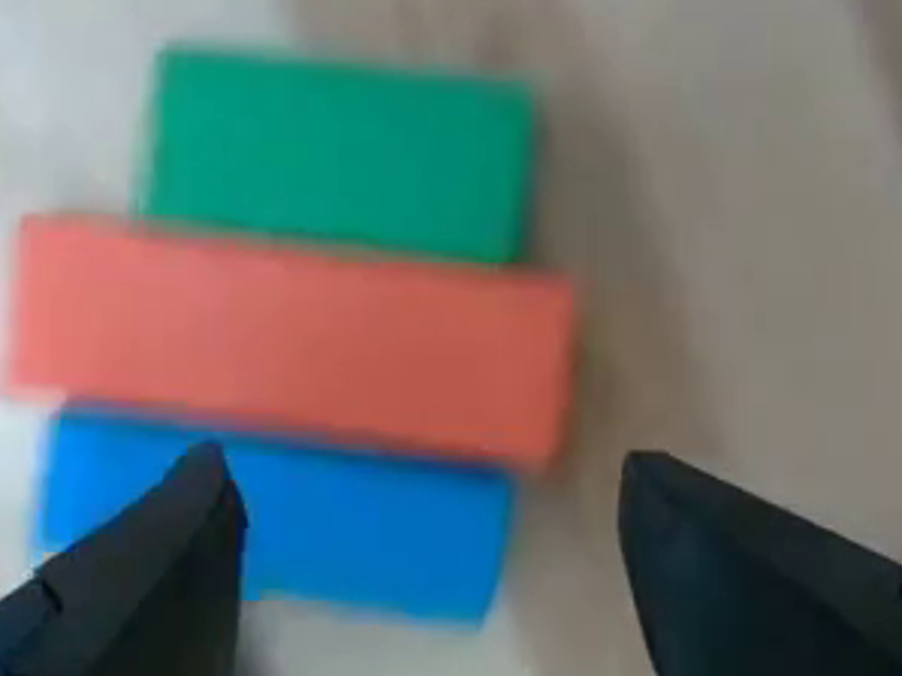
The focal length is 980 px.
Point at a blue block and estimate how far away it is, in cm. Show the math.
Pixel: (375, 523)
Opposite edges: (262, 591), (284, 442)
Size in the image = √((284 − 262)² + (591 − 442)²) = 151 px
Physical size ≈ 2.5 cm
Depth = focal length × physical size ÷ size in the image = 980 × 2.5 ÷ 151 = 16.2 cm
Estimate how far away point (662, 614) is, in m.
0.095
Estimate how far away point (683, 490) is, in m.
0.093
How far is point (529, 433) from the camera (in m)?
0.155
